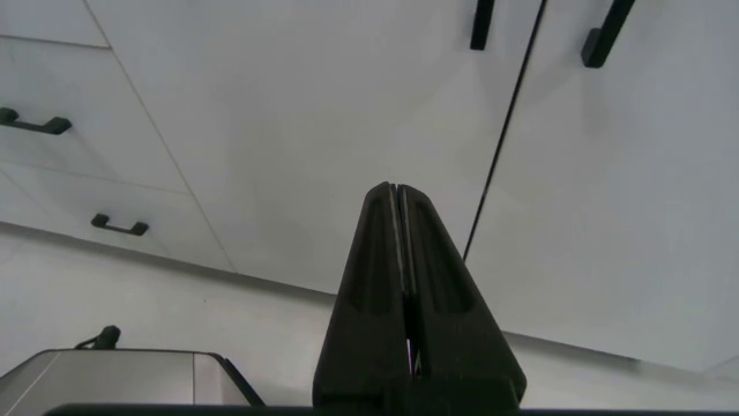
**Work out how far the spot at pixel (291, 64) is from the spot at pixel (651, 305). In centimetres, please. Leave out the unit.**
55.7

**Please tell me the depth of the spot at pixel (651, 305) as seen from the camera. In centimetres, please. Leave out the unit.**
51.5

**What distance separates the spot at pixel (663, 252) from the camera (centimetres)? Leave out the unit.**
43.6

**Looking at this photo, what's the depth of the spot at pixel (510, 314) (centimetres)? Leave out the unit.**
62.7

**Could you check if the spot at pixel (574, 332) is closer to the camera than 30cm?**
no

